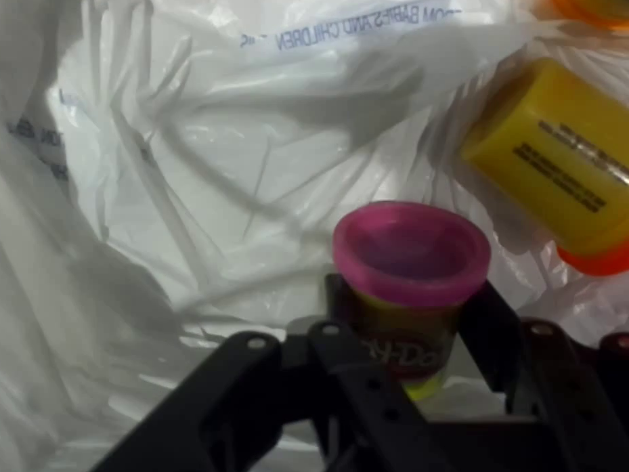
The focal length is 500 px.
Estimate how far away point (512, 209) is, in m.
0.179
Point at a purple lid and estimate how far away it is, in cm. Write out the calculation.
Location: (409, 250)
Edge pixels: (333, 245), (488, 264)
Span in pixels = √((488 - 333)² + (264 - 245)²) = 156 px
Real span ≈ 4.9 cm
Distance = focal length × real span / span in pixels = 500 × 4.9 / 156 = 15.7 cm
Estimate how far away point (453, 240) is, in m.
0.169
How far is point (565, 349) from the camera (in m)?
0.118
